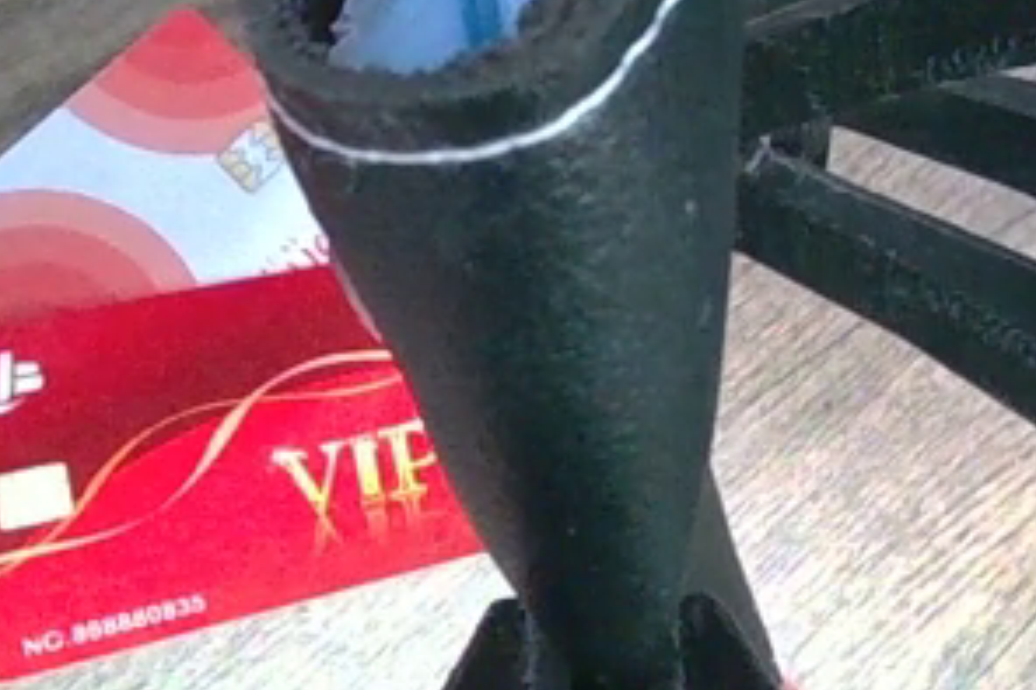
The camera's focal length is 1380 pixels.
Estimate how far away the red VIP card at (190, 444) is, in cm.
22.2
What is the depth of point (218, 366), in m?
0.225
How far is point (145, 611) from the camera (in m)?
0.214
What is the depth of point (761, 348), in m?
0.262
